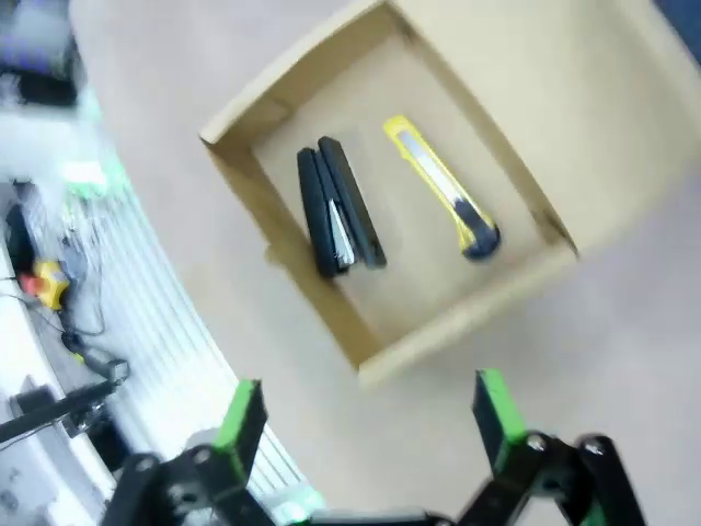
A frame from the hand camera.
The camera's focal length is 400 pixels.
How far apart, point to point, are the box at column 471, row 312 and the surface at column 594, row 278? roughly 13.9 cm
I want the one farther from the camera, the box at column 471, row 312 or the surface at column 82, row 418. the surface at column 82, row 418
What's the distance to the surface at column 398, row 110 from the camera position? roughly 32.9 cm
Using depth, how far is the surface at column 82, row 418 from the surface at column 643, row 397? roughly 93.4 cm
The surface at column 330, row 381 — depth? roughly 38.2 cm
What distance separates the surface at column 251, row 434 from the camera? roughly 11.5 cm
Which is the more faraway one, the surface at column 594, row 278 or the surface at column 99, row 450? the surface at column 99, row 450
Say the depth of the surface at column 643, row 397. roughly 28.8 cm
